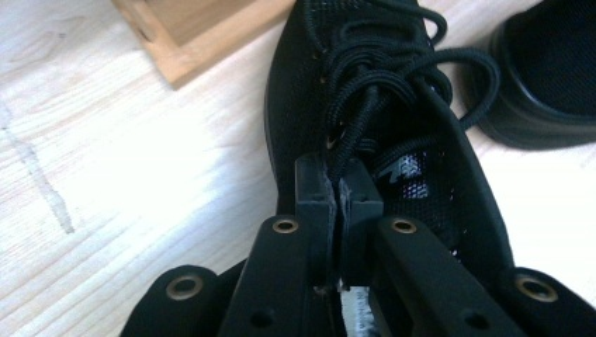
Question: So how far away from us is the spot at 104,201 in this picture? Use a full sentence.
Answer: From the lens, the spot at 104,201 is about 19.8 centimeters away.

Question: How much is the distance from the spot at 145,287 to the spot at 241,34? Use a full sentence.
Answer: A straight line from the spot at 145,287 to the spot at 241,34 would be 17.9 centimeters long.

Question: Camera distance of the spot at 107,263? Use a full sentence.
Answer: The estimated depth of the spot at 107,263 from the camera is 18.8 centimeters.

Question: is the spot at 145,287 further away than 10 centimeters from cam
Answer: yes

